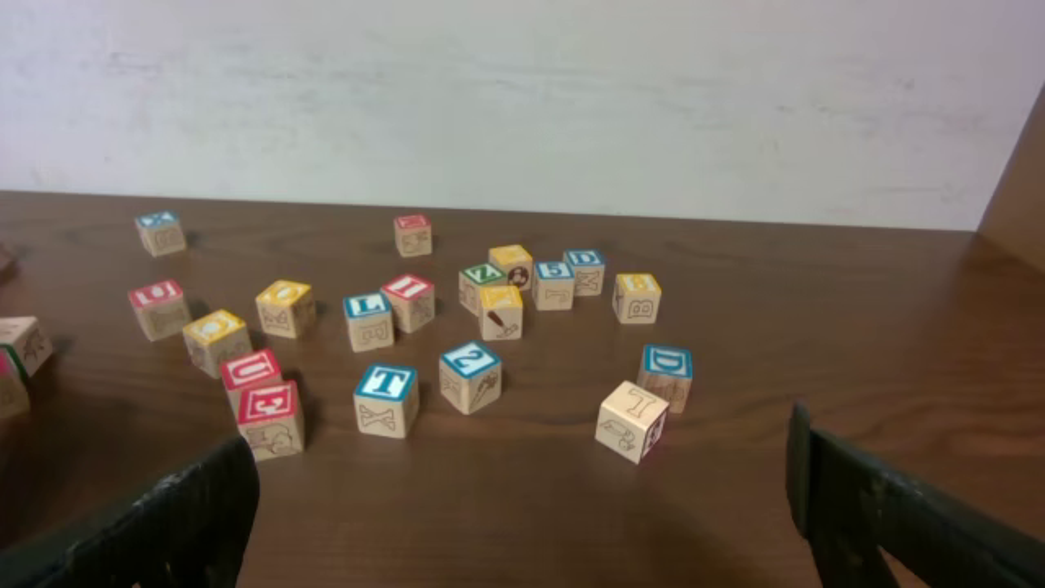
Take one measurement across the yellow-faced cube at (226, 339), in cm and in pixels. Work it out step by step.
Real size ≈ 3.8 cm
Edges: (192, 357), (246, 330)
Size in the image = √((246 - 192)² + (357 - 330)²) = 60 px
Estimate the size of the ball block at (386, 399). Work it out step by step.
Real size ≈ 4.1 cm
Edges: (381, 436), (391, 366)
Size in the image = √((391 - 381)² + (436 - 366)²) = 71 px
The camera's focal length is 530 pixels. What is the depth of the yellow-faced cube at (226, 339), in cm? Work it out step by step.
Distance from the camera = focal length · real size / size in the image = 530 · 3.8 / 60 = 33.6 cm
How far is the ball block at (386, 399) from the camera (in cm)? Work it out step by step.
Distance from the camera = focal length · real size / size in the image = 530 · 4.1 / 71 = 30.6 cm
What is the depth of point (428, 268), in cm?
49.8
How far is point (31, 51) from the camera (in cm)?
53.4
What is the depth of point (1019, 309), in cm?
49.0
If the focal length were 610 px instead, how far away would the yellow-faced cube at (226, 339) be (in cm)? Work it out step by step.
Distance from the camera = focal length · real size / size in the image = 610 · 3.8 / 60 = 38.6 cm
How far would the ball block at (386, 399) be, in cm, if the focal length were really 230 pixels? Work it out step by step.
Distance from the camera = focal length · real size / size in the image = 230 · 4.1 / 71 = 13.3 cm
